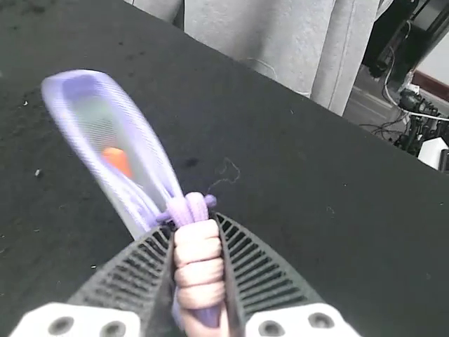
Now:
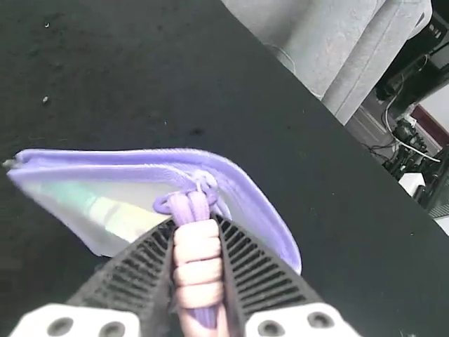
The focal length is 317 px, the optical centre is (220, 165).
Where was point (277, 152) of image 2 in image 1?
[277, 159]
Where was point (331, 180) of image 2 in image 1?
[341, 171]
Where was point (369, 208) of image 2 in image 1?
[391, 189]
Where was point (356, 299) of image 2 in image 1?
[406, 290]
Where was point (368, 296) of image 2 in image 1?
[419, 283]
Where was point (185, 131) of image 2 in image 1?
[179, 165]
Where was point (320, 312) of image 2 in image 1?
on the gripper
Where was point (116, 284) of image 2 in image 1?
on the gripper
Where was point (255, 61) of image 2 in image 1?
[231, 78]
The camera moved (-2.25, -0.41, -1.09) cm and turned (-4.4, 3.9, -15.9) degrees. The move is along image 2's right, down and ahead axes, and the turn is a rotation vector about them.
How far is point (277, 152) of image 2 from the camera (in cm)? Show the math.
In image 1: (277, 159)
Lens distortion: small
Without the rotation = (277, 159) rotated by (4.4, -3.9, 15.9) degrees = (258, 148)
Parallax in x = 258 − 277 = -19 px
Pixels from centre = 258 − 220 = 38 px
Depth = (focal length × move right − pixels from centre × move ahead) ÷ parallax = (317 × (-2.25) − 38 × (-1.09)) ÷ (-19) = (-713.25 − (-41.42)) ÷ (-19) = -671.83 ÷ (-19) = 35.4 cm
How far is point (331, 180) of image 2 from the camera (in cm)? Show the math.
In image 1: (341, 171)
Lens distortion: small
Without the rotation = (341, 171) rotated by (4.4, -3.9, 15.9) degrees = (314, 176)
Parallax in x = 314 − 331 = -17 px
Pixels from centre = 314 − 220 = 94 px
Depth = (focal length × move right − pixels from centre × move ahead) ÷ parallax = (317 × (-2.25) − 94 × (-1.09)) ÷ (-17) = (-713.25 − (-102.46)) ÷ (-17) = -610.79 ÷ (-17) = 35.9 cm
